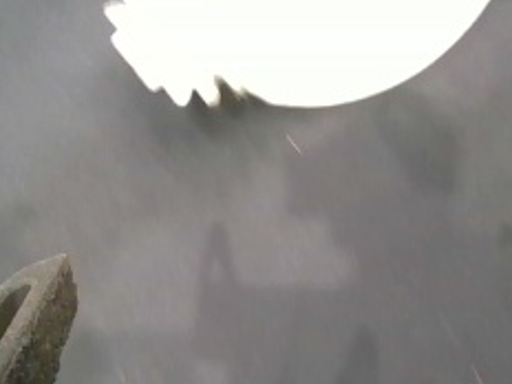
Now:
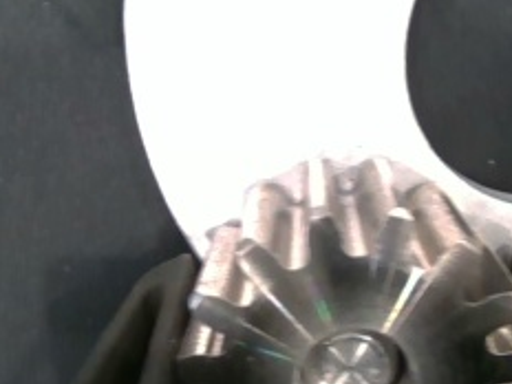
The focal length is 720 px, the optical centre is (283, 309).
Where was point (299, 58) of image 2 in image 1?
out of view
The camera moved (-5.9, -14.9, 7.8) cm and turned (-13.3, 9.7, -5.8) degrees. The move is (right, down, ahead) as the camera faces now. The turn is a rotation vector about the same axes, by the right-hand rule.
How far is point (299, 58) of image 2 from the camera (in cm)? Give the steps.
Same point in image 1: out of view, so can't triangulate
Depth by eye: about 11.4 cm
